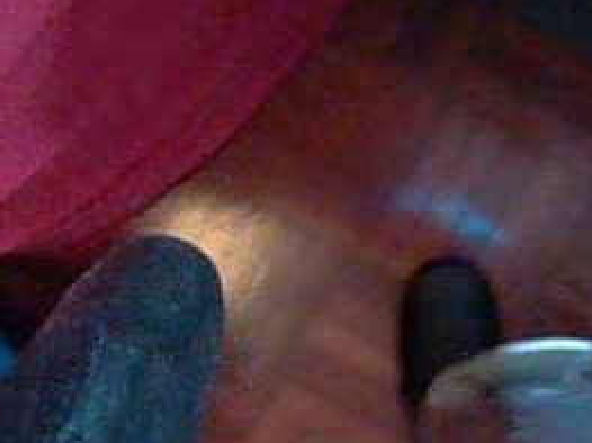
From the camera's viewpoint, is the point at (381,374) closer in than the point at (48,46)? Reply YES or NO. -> NO
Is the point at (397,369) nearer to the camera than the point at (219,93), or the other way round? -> The point at (219,93)
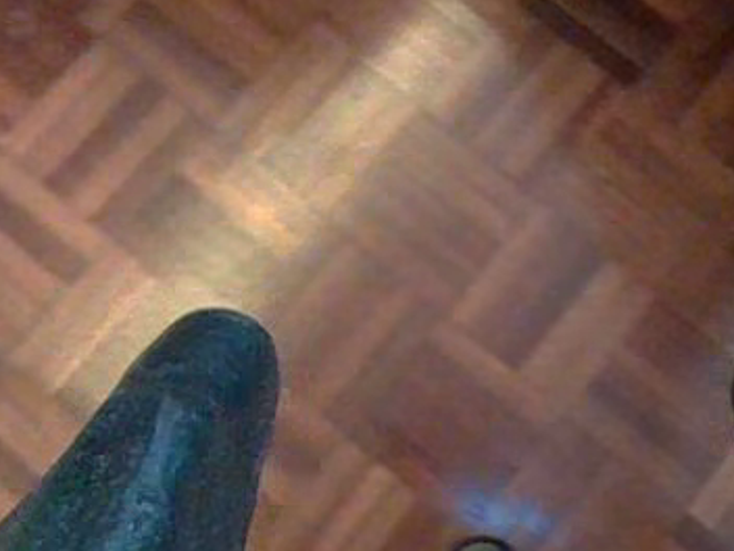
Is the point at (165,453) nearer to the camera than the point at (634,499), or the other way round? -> The point at (165,453)
